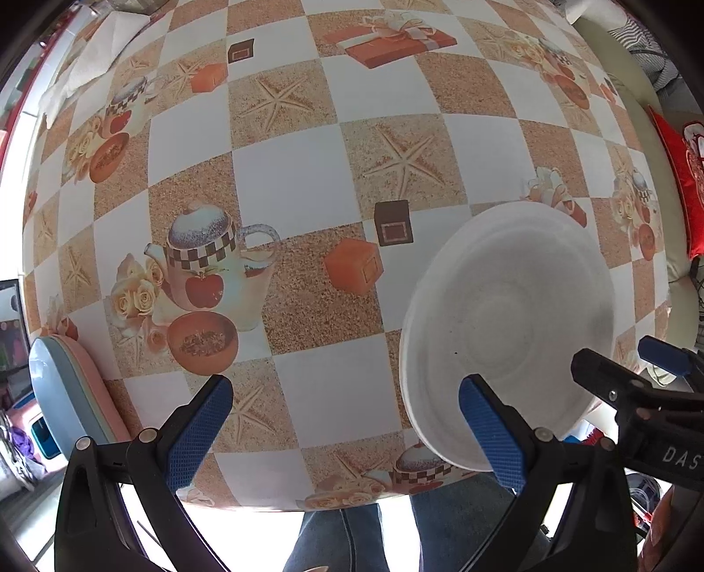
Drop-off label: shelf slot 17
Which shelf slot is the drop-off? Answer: The drop-off is shelf slot 17.
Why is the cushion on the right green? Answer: The cushion at the right edge is actually red, not green.
how far is the white bowl at [510, 325] from the point at [322, 527] in real life Answer: 30.6 centimeters.
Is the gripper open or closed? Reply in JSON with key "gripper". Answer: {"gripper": "open"}
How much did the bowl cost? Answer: I can't tell the bowl's price from a photo.
